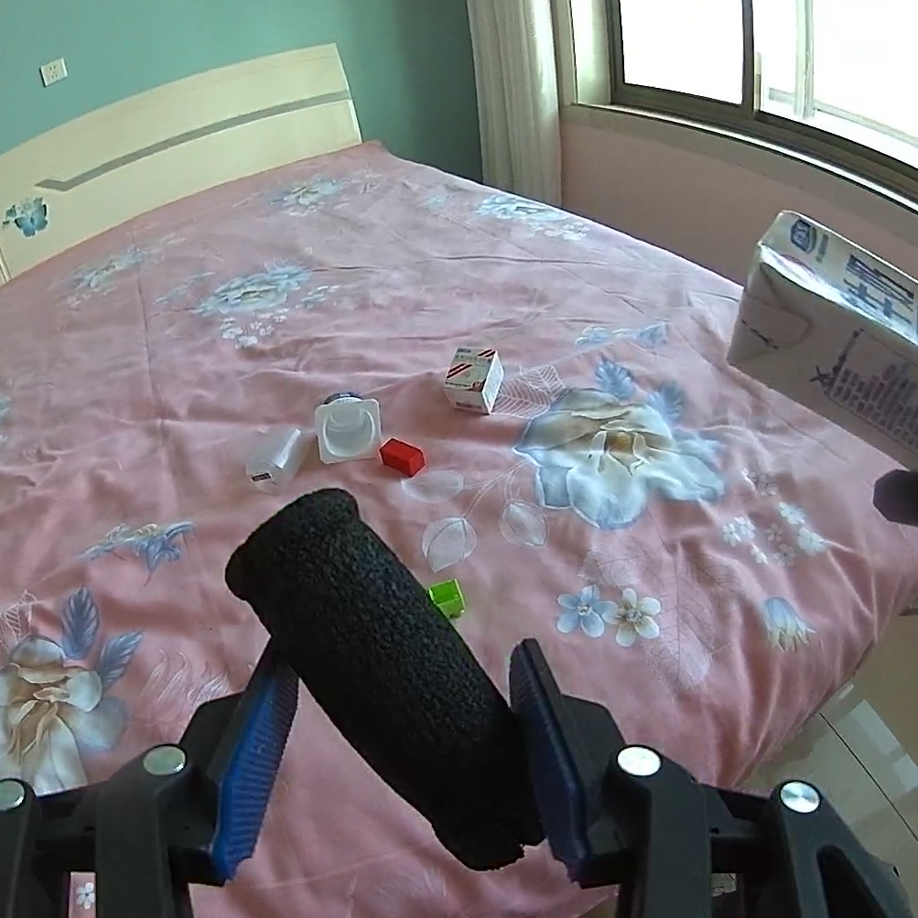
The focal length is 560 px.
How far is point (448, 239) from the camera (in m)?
0.982
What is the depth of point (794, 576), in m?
0.405
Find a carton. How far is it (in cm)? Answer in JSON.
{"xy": [837, 328], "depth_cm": 10.6}
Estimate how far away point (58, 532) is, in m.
0.552
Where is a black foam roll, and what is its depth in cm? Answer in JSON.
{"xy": [358, 629], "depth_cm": 10.3}
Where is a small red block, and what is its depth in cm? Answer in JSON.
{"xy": [399, 456], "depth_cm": 54.3}
